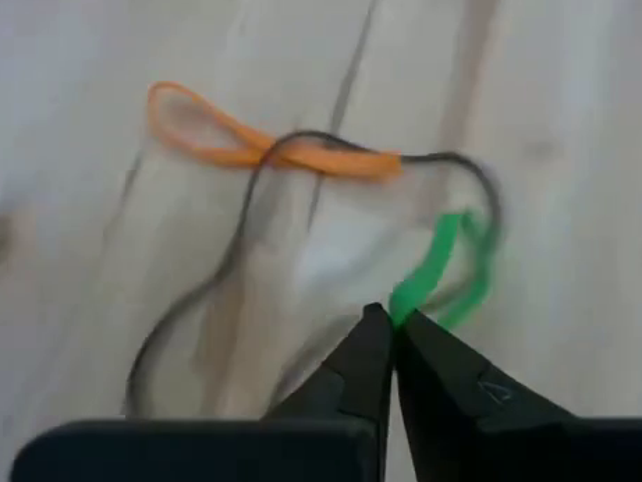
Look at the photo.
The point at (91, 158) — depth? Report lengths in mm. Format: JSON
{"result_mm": 142}
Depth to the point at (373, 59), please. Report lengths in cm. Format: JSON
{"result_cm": 16.0}
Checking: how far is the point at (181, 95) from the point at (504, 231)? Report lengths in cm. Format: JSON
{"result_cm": 12.1}
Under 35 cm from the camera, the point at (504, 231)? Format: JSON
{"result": true}
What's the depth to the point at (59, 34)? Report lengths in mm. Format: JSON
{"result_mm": 143}
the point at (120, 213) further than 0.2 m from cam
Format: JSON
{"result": false}
